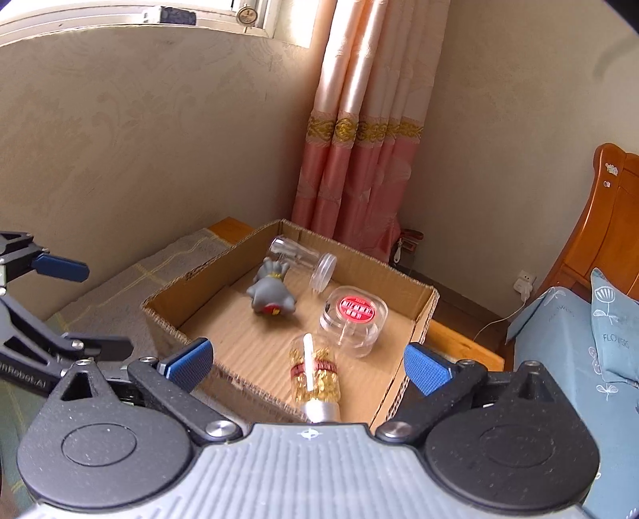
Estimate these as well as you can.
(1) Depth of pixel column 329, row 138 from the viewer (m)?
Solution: That's 0.605 metres.
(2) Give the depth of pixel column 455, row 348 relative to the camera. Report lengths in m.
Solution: About 0.391 metres.
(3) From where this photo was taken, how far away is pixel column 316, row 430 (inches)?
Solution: It's 2.2 inches away.
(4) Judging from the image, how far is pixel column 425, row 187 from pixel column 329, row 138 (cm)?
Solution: That's roughly 73.0 centimetres.
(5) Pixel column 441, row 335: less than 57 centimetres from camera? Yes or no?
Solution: Yes
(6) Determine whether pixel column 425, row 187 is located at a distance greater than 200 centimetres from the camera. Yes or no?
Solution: No
